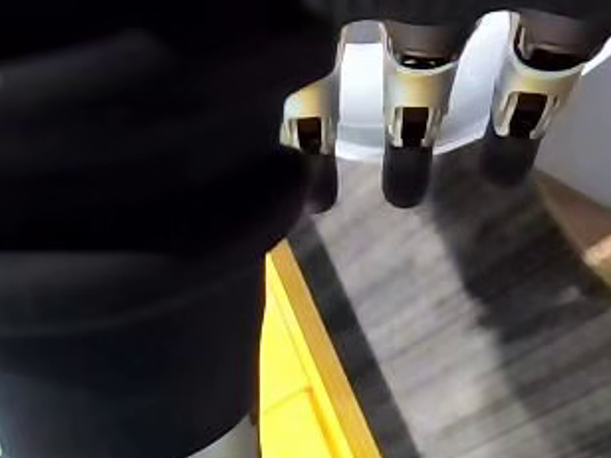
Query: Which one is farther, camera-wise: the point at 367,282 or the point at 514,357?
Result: point at 367,282
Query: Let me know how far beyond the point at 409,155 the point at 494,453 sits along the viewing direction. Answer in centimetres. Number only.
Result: 42.6
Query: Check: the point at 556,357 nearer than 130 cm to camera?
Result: Yes.
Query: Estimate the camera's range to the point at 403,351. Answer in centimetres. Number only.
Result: 68.7
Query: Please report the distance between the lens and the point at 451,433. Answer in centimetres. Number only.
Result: 63.1
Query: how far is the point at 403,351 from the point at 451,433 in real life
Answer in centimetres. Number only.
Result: 10.8
